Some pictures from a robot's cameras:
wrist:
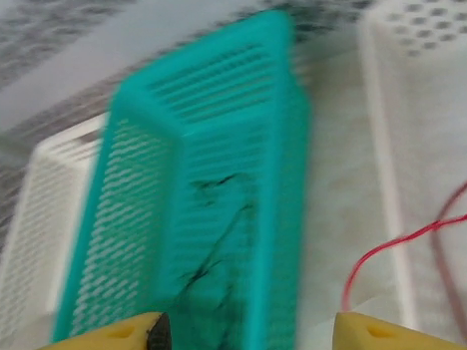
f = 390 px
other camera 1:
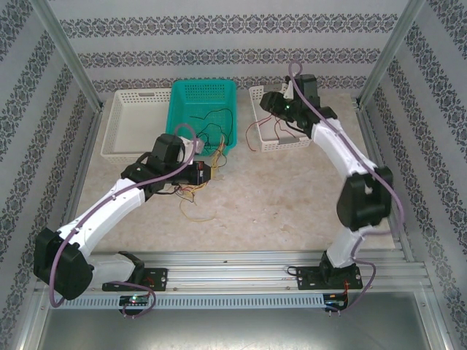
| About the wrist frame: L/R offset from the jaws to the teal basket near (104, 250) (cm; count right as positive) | -16.1 |
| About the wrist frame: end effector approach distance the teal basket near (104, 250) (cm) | 29.5 |
